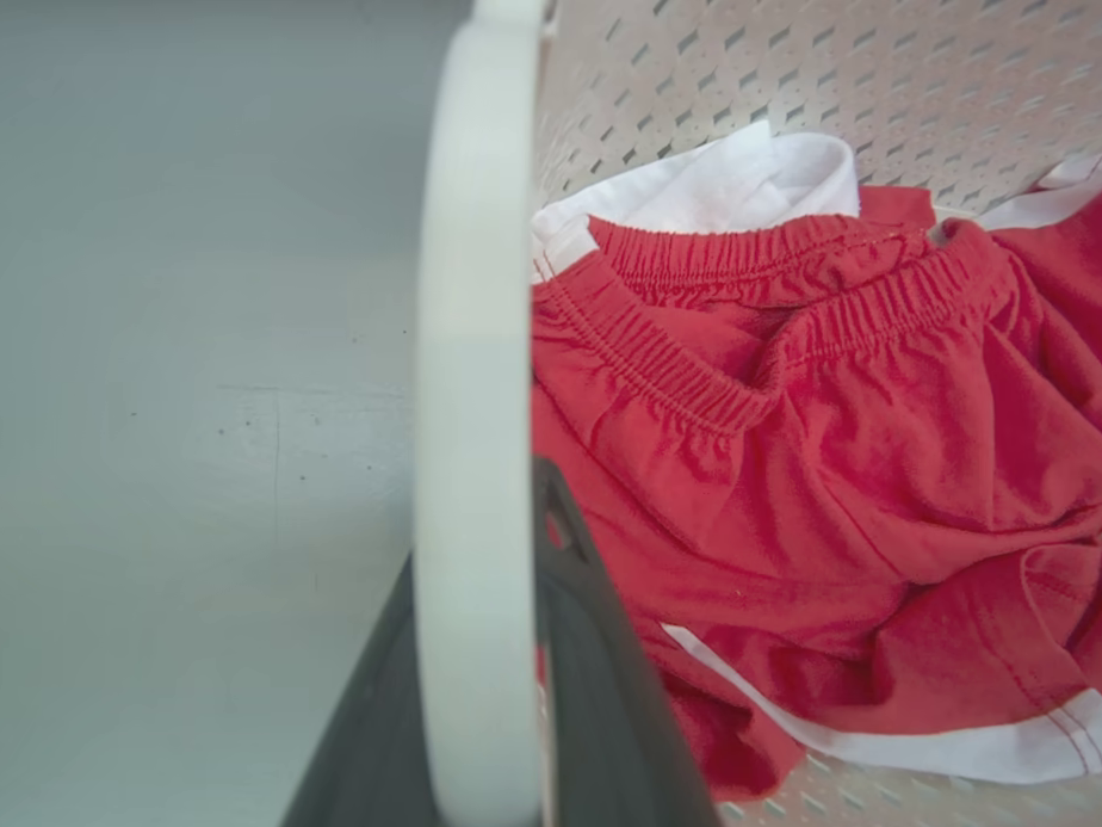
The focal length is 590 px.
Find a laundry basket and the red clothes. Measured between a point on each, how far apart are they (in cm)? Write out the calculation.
Laundry basket: at (929, 72), depth ≈ 15.7 cm
Red clothes: at (846, 477), depth ≈ 16.0 cm
Difference in the image plane ≈ 11.6 cm
Depth difference = 16.0 - 15.7 = 0.3 cm
Distance = sqrt(difference in the image plane^2 + depth difference^2) = sqrt(11.6^2 + 0.3^2) = 11.6 cm
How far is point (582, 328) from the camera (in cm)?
14.4
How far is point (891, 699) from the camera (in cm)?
16.8
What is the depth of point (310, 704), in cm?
21.0
